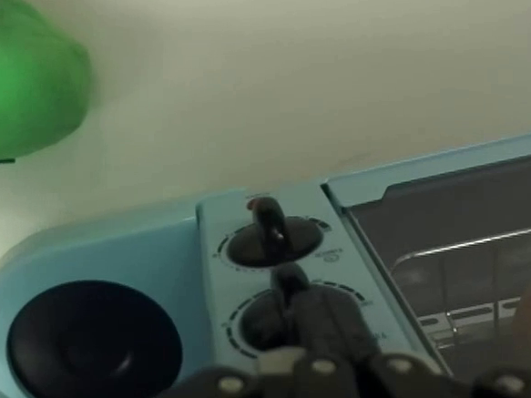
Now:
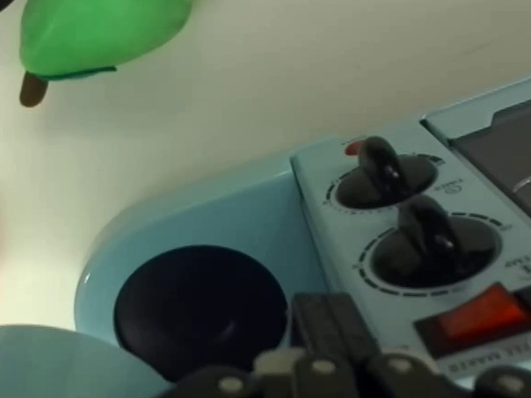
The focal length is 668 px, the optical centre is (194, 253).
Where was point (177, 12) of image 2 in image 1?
[67, 118]
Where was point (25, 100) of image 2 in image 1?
out of view
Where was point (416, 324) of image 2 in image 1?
out of view
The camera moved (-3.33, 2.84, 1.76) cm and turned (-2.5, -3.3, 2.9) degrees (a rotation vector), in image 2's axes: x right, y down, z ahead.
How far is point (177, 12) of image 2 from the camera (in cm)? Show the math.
In image 1: (67, 118)
Lens distortion: small
Corrected for the turn = (67, 118) rotated by (2.5, 3.3, -2.9) degrees = (98, 94)
Shift in y = 94 - 12 = 82 px
Pixels from centre = 94 - 253 = -159 px
Depth = (focal length * move down - pixels from centre * move ahead) / shift = (668 * 2.84 - (-159) * 1.76) / 82 = (1897.12 - (-279.84)) / 82 = 2176.96 / 82 = 26.5 cm
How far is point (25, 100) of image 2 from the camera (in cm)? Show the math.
In image 1: out of view, so can't triangulate
Estimated depth: about 29.6 cm
